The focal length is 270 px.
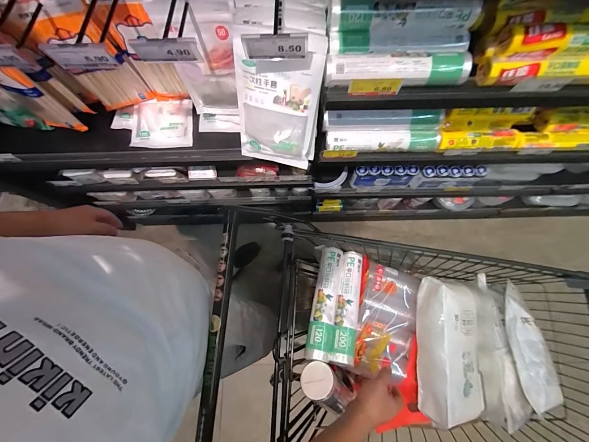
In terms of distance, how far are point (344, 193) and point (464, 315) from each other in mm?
568

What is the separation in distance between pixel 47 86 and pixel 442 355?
3.524 feet

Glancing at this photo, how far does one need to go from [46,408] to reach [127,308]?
0.357 ft

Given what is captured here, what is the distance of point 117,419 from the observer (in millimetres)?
200

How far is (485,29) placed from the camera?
20.06 inches

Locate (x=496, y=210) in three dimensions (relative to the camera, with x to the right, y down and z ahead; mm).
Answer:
(979, -49, 1296)

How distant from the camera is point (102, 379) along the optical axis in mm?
210

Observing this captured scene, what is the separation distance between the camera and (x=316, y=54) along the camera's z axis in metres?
0.453

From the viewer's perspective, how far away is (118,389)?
0.705 feet

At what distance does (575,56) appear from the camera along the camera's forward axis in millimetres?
466

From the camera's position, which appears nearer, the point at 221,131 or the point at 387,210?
the point at 221,131

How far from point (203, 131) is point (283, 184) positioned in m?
0.298

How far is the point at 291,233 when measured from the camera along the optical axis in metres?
0.513

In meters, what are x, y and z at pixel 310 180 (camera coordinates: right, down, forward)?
(0.055, -0.134, 0.893)

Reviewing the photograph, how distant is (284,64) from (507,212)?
4.573ft

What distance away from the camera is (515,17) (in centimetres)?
47.8

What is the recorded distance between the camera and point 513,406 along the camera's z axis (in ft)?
2.026

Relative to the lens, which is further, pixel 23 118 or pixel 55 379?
pixel 23 118

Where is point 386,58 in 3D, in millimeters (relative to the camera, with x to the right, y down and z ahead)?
(164, -289, 475)

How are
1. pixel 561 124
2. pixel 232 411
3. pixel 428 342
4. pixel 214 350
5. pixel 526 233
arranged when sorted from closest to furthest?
pixel 214 350 → pixel 428 342 → pixel 561 124 → pixel 232 411 → pixel 526 233

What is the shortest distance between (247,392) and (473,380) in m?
1.056

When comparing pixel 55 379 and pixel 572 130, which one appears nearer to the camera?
pixel 55 379

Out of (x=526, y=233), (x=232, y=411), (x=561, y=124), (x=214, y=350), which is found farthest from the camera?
(x=526, y=233)
